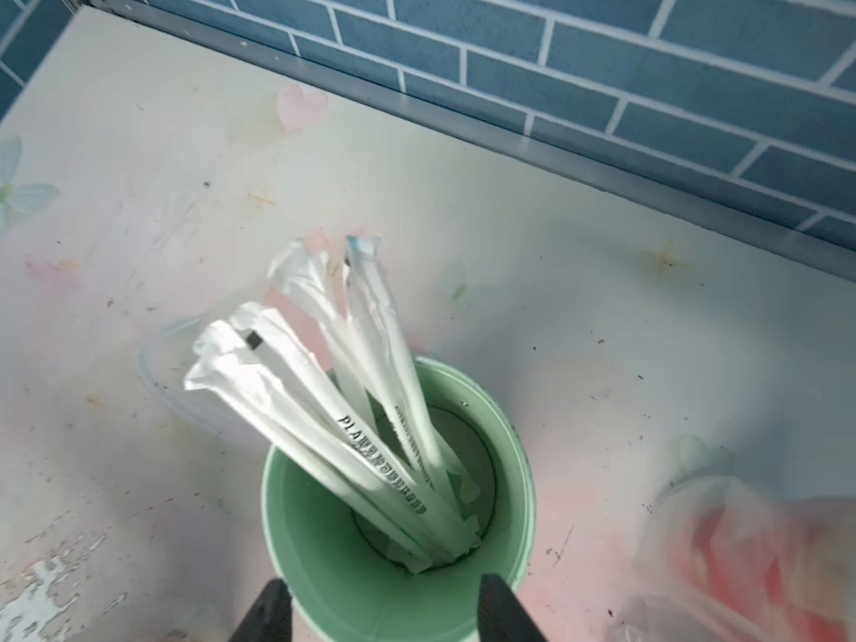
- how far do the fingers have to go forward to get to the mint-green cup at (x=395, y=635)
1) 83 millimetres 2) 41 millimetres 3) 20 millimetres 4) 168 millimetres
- 2
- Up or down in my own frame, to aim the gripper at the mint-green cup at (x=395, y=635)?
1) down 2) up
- 1
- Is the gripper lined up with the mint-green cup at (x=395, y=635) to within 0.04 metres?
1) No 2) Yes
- 1
